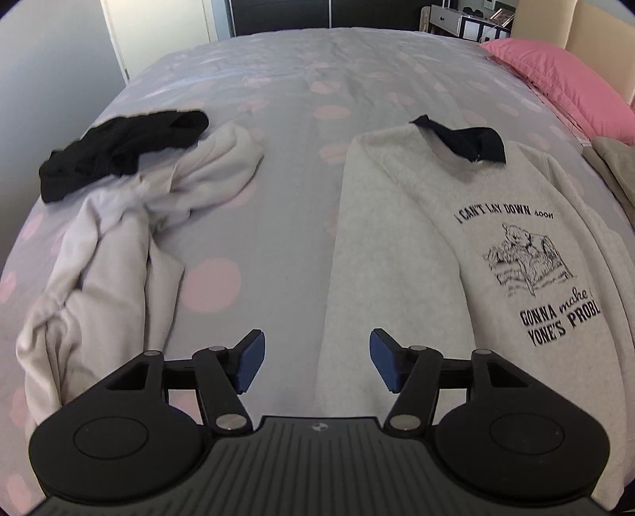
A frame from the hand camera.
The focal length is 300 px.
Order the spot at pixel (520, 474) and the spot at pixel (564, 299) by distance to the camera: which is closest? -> the spot at pixel (520, 474)
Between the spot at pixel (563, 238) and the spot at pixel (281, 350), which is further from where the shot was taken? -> the spot at pixel (563, 238)
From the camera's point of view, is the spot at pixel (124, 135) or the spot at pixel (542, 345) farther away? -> the spot at pixel (124, 135)
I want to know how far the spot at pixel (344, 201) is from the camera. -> 34.5 cm
